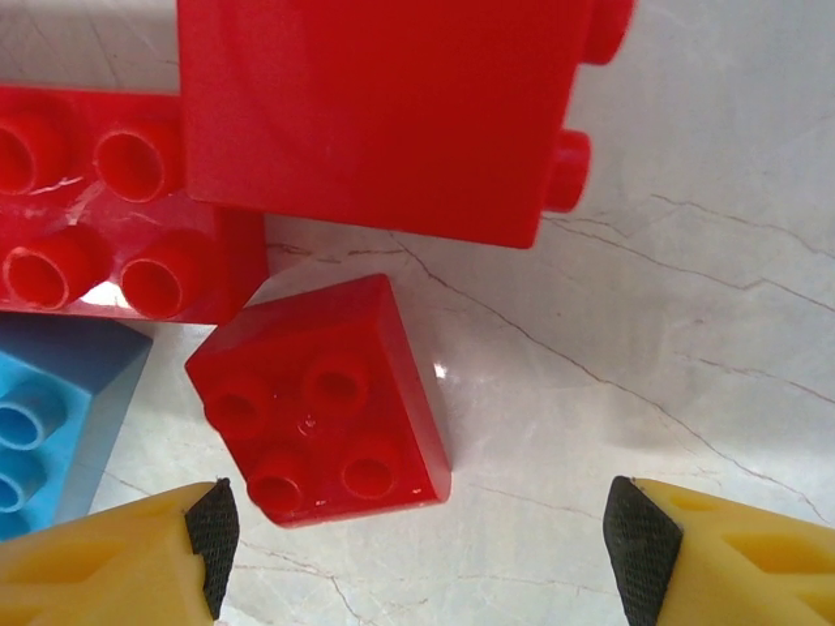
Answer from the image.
If you flipped this picture across its vertical axis, on which side of the blue lego @ column 71, row 371 would the red plastic brick @ column 308, row 381 be: left or right?
(A) left
(B) right
A
Applying a synthetic depth-of-field filter focused right near the lens, which would lose more detail, the red lego @ column 410, row 116 or the blue lego @ column 71, row 371?
(A) the blue lego
(B) the red lego
A
Suppose a haze effect is added that grows stronger toward the bottom of the picture; which of the blue lego @ column 71, row 371 or the red lego @ column 410, row 116 looks hazier?
(A) the blue lego
(B) the red lego
A
Which side of centre would the blue lego @ column 71, row 371 appear on in a copy of this photo wrongly mirrored left-to-right twice, right or left?
(A) right
(B) left
B
